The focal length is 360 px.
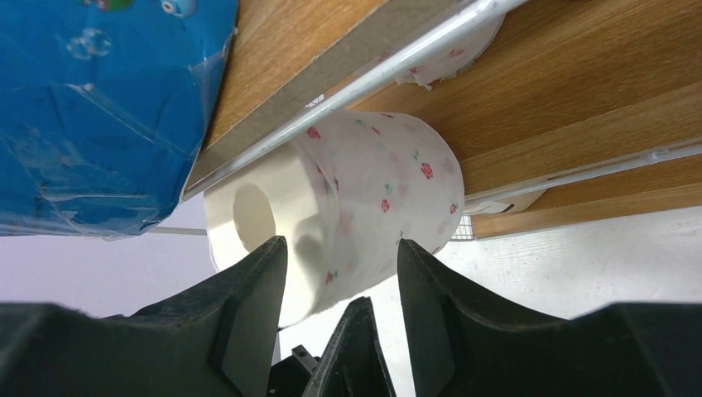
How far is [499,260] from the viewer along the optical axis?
1.490ft

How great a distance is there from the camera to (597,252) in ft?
1.234

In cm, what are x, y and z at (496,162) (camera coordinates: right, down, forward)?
(8.5, -2.0, 20.6)

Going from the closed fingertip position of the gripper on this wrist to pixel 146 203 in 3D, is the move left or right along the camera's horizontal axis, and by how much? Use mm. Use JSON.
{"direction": "left", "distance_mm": 53}

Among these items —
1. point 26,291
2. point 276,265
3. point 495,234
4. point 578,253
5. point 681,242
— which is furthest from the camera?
point 26,291

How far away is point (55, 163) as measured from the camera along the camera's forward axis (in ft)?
0.258

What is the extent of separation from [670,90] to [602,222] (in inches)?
10.64

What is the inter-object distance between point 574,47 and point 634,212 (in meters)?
0.257

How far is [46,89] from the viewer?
0.070 m

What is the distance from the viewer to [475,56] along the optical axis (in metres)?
0.216

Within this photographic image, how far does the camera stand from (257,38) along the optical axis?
80mm

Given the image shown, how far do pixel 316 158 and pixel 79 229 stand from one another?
8.4cm

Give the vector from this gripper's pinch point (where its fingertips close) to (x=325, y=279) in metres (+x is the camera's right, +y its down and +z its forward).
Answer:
(-0.006, 0.016, 0.000)

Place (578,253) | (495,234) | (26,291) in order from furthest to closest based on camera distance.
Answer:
1. (26,291)
2. (495,234)
3. (578,253)

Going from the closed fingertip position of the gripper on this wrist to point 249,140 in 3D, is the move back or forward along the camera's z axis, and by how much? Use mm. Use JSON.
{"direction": "back", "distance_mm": 58}

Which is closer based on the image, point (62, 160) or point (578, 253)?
point (62, 160)

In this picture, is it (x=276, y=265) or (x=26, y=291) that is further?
(x=26, y=291)

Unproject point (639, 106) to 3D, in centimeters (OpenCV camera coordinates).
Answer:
(12.9, -4.1, 15.7)

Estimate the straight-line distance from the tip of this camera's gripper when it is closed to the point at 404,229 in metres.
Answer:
0.047

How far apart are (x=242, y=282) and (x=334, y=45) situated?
62 millimetres

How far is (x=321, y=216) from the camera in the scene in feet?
0.472

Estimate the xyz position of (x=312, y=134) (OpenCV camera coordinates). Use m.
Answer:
(-0.015, -0.027, 0.155)

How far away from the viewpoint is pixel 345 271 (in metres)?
0.158

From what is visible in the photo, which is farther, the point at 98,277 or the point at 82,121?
the point at 98,277

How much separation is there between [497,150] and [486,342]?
171mm

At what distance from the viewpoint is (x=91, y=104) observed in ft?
0.242

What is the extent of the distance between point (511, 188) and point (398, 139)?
72 mm
